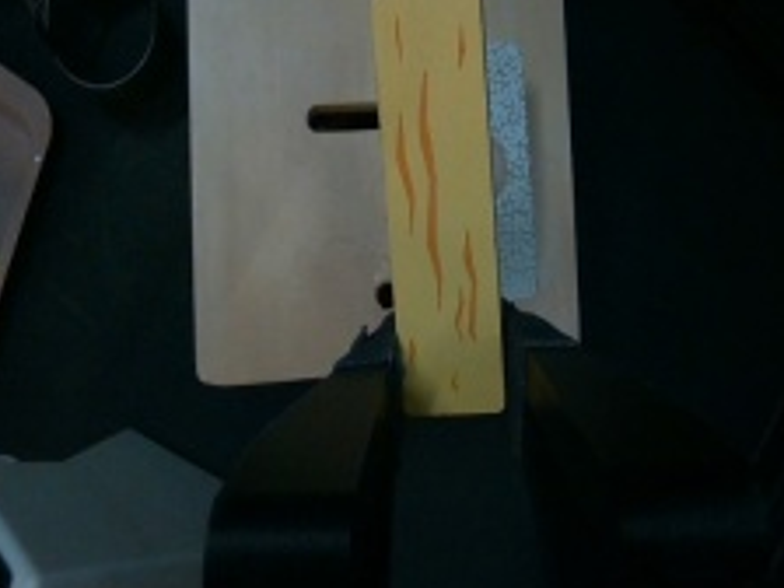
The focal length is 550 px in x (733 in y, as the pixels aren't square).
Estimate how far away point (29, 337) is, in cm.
29.7
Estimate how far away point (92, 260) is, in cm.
30.1
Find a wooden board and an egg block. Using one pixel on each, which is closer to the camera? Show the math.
Wooden board: at (285, 36), depth ≈ 21.0 cm
Egg block: at (442, 176), depth ≈ 11.8 cm
Compare the depths: 11.8 < 21.0
Closer to the camera: egg block
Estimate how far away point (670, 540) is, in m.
0.071
